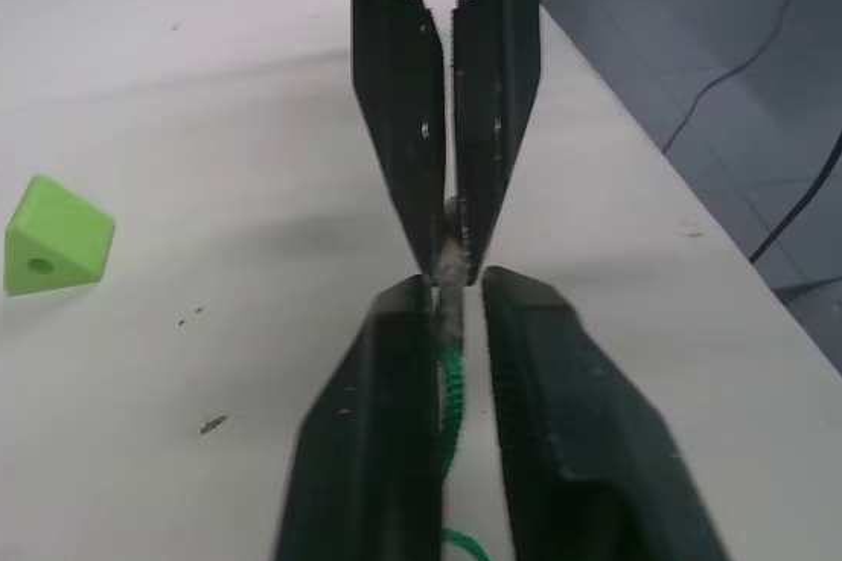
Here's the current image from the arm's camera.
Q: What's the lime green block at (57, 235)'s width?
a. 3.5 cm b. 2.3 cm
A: a
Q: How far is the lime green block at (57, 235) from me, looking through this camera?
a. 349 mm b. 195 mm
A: b
